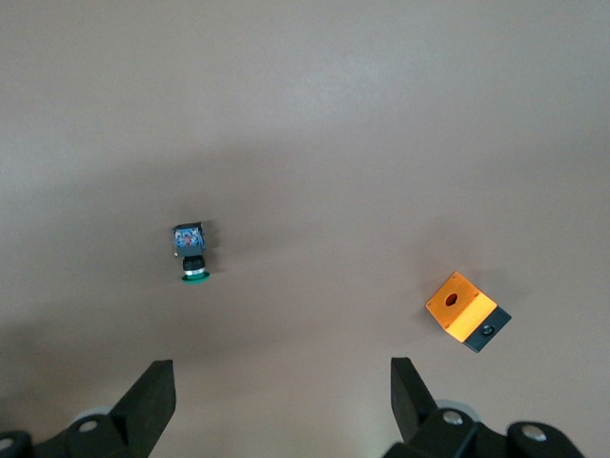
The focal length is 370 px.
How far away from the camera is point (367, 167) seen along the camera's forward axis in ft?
1.647

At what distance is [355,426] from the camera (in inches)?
24.75

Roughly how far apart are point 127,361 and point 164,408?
483 mm

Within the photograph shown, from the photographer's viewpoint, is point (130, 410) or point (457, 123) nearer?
point (130, 410)

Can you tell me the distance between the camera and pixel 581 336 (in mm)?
613

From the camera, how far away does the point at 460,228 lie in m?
0.539

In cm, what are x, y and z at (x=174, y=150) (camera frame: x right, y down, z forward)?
(-17.1, -10.4, 47.5)

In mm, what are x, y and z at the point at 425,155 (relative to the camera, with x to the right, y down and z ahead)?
(162, -103, 504)

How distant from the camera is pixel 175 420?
59.0 centimetres

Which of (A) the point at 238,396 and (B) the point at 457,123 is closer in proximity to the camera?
(B) the point at 457,123

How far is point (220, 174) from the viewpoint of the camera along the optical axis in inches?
19.26

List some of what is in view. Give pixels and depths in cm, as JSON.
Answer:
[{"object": "green-capped button", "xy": [192, 252], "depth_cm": 48.6}, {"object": "orange block", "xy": [467, 309], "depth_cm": 49.3}]

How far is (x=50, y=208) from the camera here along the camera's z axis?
48.1cm

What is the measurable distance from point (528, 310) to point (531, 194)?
0.633ft

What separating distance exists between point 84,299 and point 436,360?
547 mm

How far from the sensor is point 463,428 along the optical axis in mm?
99

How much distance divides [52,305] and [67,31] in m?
0.361

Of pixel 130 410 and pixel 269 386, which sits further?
pixel 269 386
